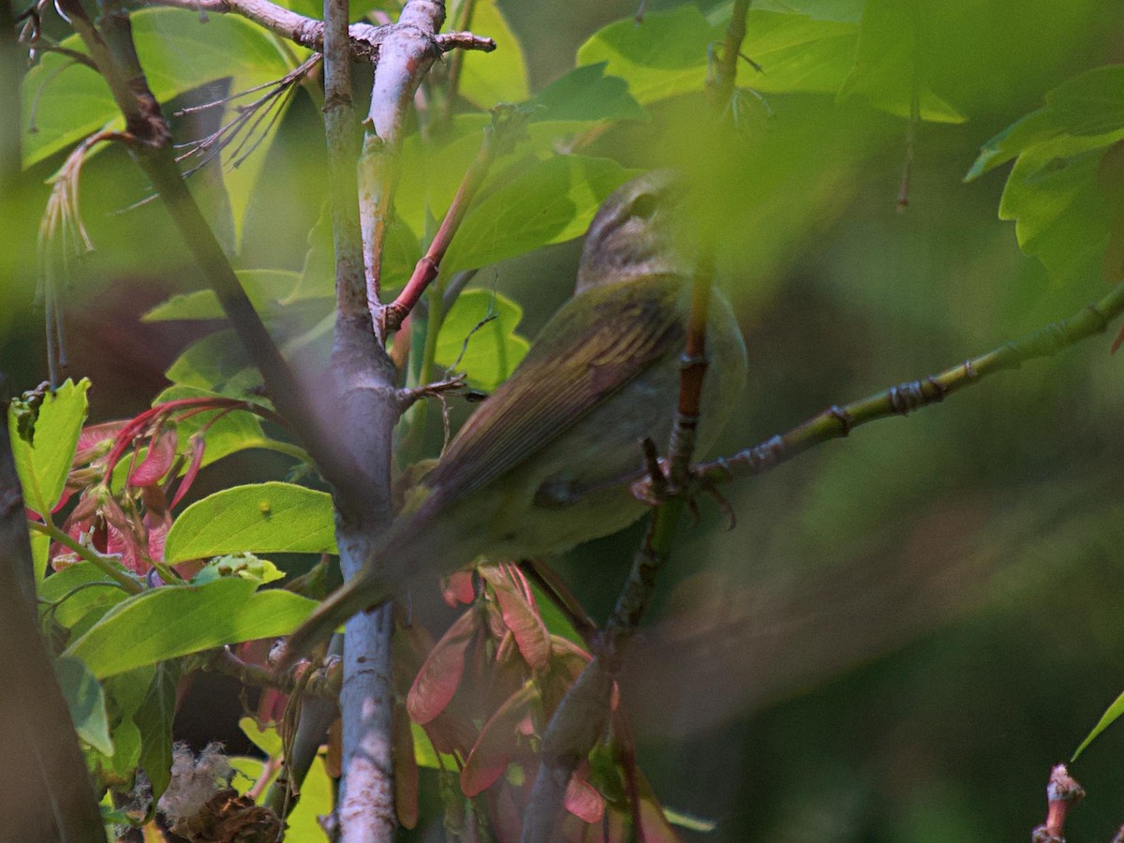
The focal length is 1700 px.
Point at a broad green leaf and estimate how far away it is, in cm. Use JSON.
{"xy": [163, 64], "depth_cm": 32.9}
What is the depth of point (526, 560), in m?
0.31
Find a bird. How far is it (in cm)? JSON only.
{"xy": [563, 416], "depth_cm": 31.7}
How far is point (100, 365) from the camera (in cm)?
44.1
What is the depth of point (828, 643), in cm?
28.4
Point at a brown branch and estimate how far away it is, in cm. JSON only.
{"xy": [454, 214], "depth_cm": 29.7}
